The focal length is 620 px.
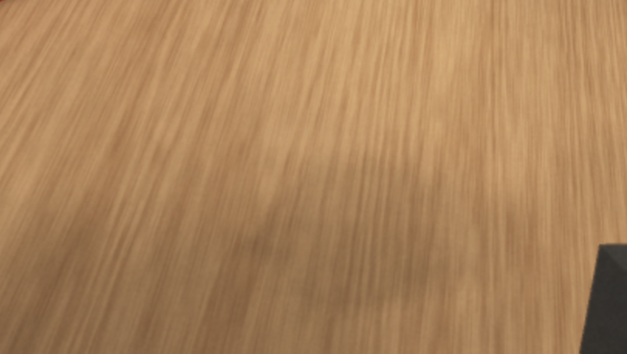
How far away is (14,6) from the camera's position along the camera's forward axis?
0.168 m

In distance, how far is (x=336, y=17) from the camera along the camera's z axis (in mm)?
190

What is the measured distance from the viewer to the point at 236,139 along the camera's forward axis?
6.43 inches

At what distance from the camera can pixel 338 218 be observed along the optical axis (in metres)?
0.159

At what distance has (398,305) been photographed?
15.2 cm

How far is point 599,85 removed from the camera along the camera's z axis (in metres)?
0.200

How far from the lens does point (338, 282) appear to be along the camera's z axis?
15.1 centimetres

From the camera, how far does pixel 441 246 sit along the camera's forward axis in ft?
0.530

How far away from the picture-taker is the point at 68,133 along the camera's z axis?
0.506ft
